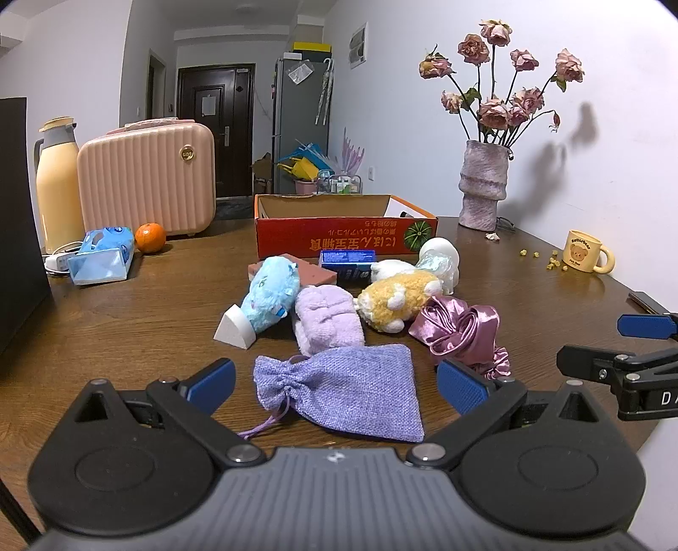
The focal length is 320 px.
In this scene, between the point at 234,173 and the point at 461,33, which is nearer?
the point at 461,33

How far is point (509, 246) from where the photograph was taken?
68.7 centimetres

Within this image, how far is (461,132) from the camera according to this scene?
1.120 m

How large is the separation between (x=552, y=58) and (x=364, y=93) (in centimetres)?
168.0

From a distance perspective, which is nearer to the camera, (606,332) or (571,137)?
(606,332)

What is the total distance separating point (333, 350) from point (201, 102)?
16.361 feet

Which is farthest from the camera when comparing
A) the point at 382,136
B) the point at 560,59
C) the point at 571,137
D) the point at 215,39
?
the point at 215,39

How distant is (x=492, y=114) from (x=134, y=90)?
10.380 ft

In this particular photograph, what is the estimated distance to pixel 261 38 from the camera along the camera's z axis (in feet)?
11.756

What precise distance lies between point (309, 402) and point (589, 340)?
15.49 inches

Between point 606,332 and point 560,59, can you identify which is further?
point 560,59

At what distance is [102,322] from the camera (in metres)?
0.320

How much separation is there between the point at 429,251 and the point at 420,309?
12.4cm

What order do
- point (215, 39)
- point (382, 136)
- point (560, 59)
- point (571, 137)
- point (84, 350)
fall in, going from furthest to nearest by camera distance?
1. point (215, 39)
2. point (382, 136)
3. point (571, 137)
4. point (560, 59)
5. point (84, 350)

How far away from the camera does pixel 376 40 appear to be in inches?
66.61

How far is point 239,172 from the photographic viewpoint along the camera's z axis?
179.65 inches

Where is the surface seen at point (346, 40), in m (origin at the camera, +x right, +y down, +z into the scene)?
(0.082, -2.176, 2.226)

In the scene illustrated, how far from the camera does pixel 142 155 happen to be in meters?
0.499

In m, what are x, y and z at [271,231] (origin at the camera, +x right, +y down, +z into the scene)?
(-0.106, -0.084, 0.497)

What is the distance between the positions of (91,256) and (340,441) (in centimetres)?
44.7

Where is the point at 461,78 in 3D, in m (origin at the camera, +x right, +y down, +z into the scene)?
(0.512, -0.850, 1.041)

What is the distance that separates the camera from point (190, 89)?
12.202 ft

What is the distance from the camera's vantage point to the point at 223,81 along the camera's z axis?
3828mm
